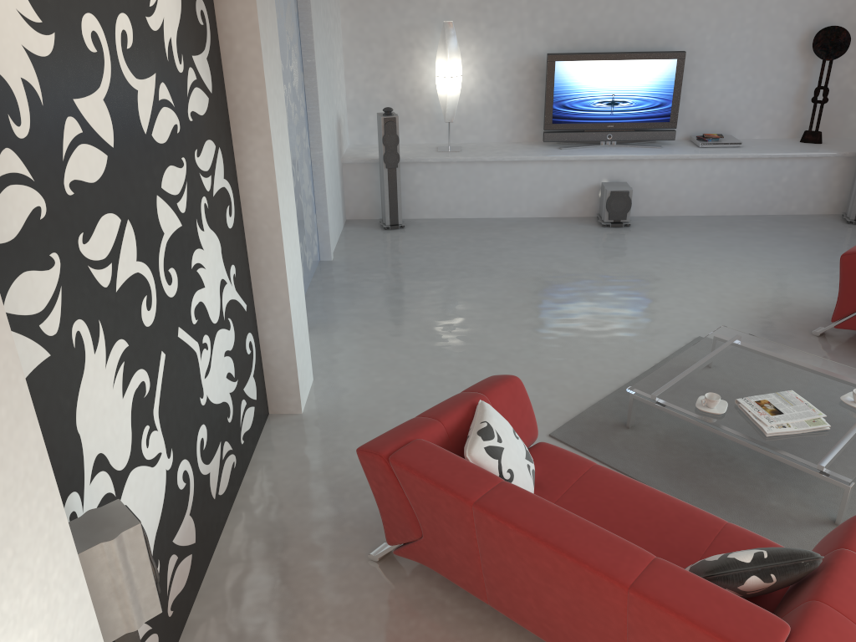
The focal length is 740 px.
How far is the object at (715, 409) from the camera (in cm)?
387.2
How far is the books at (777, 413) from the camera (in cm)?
380.8
